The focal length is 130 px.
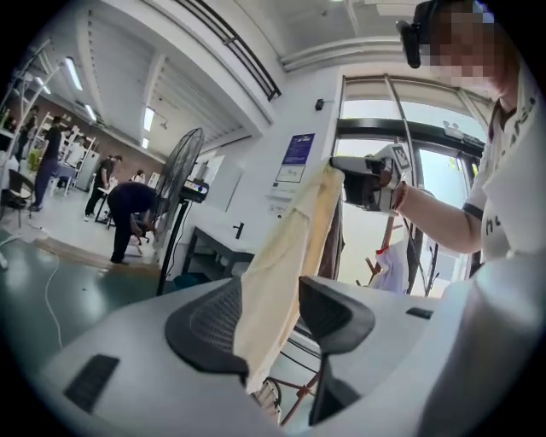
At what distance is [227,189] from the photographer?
1.70 m

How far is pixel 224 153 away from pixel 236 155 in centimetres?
51.4

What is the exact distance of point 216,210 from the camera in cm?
153.3

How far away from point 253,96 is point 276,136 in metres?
0.70

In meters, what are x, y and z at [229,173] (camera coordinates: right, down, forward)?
(-0.574, -0.565, 1.681)

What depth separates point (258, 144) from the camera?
6.039 feet

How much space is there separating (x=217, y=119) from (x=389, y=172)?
9.445ft

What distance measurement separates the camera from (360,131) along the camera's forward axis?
1302 mm

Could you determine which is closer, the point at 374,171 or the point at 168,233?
the point at 374,171

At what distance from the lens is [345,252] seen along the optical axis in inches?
44.03

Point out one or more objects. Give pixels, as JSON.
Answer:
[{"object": "garment", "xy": [286, 257]}]

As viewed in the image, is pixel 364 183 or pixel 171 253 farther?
pixel 171 253

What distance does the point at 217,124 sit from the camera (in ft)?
7.19

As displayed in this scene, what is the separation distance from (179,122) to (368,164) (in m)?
3.69

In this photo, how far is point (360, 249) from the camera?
3.446 feet

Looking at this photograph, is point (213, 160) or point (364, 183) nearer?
point (364, 183)

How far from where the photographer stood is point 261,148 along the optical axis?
1762mm

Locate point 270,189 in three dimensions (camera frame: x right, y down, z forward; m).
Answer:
(-0.009, -0.282, 1.395)
